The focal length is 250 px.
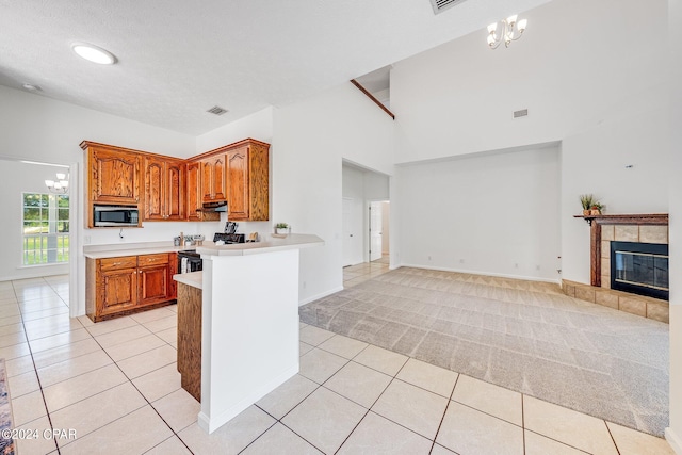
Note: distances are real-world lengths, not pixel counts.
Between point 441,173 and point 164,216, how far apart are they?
21.2 feet

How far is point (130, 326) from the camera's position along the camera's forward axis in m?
3.22

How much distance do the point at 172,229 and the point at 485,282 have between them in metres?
6.45

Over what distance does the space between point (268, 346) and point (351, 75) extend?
288 centimetres

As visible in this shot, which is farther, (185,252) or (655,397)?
(185,252)

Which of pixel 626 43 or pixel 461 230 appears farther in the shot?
pixel 461 230

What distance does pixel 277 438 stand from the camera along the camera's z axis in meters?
1.55

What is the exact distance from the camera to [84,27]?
2.02 meters

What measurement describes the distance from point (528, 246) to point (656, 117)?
9.54 feet

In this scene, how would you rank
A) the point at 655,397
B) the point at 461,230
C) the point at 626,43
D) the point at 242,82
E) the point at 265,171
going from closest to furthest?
the point at 655,397
the point at 242,82
the point at 265,171
the point at 626,43
the point at 461,230

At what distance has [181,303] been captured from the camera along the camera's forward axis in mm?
2014

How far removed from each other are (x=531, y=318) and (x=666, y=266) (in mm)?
2197

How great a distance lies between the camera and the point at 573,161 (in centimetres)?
466

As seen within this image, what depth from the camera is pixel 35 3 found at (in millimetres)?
1786

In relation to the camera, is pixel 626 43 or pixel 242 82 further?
pixel 626 43

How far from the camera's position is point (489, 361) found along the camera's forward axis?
94.1 inches

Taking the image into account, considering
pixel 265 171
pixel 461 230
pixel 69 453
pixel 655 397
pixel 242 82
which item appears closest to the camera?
pixel 69 453

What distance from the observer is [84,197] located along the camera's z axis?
3.56 m

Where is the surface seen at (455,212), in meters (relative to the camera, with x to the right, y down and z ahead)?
(3.07, -0.40, 6.59)

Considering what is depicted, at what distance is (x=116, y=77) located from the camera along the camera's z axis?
2781 mm

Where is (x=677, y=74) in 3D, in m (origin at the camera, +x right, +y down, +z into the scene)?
(2.00, -0.91, 1.46)

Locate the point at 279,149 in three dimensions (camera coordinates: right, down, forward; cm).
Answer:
(-90, -115, 363)

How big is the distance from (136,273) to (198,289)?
2689mm
